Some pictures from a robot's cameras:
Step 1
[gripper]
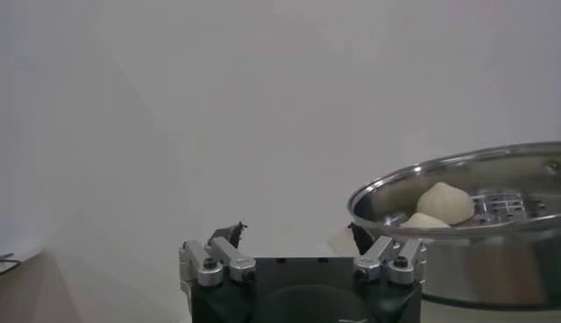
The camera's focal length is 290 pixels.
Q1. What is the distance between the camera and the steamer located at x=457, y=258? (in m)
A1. 0.244 m.

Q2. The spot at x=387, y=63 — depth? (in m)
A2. I'd say 0.606 m.

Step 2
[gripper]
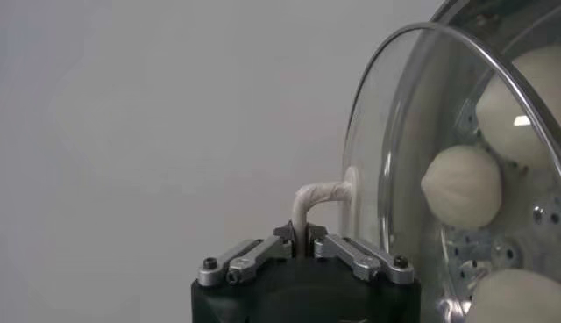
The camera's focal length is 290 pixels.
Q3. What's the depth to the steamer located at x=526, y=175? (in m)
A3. I'd say 0.211 m.

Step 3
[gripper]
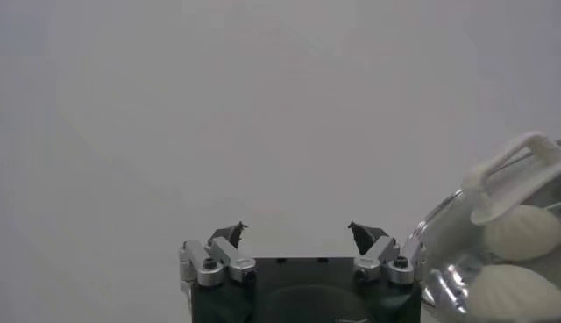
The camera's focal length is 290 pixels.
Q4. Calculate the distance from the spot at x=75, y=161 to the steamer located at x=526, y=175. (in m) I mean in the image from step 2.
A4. Looks like 0.560 m.

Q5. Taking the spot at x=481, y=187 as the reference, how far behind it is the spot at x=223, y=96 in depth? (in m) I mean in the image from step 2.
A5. I'd say 0.231 m.

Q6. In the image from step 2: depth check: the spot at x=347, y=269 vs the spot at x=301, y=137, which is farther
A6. It's the spot at x=301, y=137.

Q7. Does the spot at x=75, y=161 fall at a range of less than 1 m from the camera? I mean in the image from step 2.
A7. Yes.

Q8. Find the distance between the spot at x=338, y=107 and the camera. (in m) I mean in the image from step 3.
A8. It's roughly 0.565 m from the lens.

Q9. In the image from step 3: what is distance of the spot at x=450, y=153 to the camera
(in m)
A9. 0.560 m.

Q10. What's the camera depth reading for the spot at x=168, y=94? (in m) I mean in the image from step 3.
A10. Looks like 0.551 m.

